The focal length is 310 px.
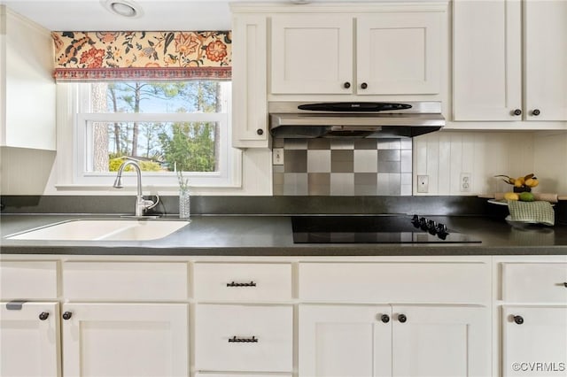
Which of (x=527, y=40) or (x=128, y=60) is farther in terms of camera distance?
(x=128, y=60)

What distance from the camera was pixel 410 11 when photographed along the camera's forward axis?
1.54 meters

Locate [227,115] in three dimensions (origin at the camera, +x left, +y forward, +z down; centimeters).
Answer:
(35, 195, -46)

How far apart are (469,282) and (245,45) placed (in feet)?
4.77

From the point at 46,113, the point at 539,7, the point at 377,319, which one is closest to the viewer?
the point at 377,319

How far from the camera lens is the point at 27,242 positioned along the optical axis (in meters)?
1.23

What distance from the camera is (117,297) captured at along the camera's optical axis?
1205 millimetres

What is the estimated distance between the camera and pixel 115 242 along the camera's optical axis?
48.2 inches

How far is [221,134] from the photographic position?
1.95 m

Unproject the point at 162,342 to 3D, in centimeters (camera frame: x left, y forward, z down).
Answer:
(47, 121, 60)

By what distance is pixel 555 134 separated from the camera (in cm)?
169

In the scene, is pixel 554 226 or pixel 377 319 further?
pixel 554 226

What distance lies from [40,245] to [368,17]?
1758mm

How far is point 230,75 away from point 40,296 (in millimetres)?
1427

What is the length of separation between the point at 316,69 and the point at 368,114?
0.34m

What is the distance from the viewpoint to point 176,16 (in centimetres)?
170

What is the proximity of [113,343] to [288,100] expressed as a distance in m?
1.30

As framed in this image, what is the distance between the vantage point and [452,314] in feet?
3.90

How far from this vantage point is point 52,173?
1933mm

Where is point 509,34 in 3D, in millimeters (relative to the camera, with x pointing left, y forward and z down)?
(-1115, 1531, -757)

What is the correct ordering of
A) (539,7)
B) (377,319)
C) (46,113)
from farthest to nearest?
(46,113) > (539,7) > (377,319)

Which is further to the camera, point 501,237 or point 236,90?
point 236,90

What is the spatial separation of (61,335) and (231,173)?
111cm
